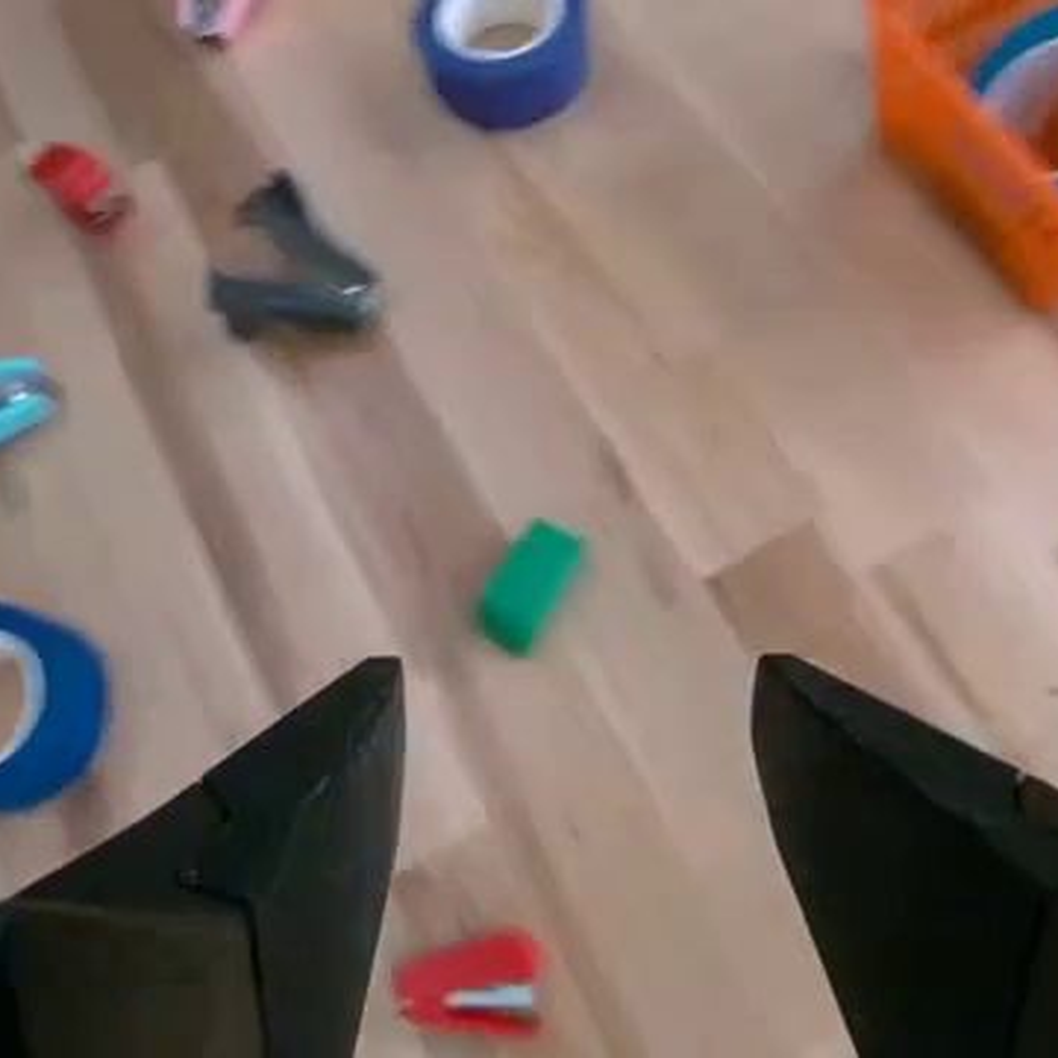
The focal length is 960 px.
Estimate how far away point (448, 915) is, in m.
0.265
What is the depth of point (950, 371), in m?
0.296
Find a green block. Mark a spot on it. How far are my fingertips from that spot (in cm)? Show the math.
Where the fingertips would meet: pixel (595, 694), depth ~ 10.9 cm
Green block: pixel (536, 583), depth ~ 27.4 cm
Ahead = object depth - fingertip depth = 27.4 - 10.9 = 16.5 cm
Right of the fingertips ~ -0.1 cm
Down from the fingertips ~ -0.4 cm
Distance = sqrt(ahead**2 + right**2 + down**2) = sqrt(16.5**2 + (-0.1)**2 + (-0.4)**2) = 16.5 cm
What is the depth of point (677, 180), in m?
0.331
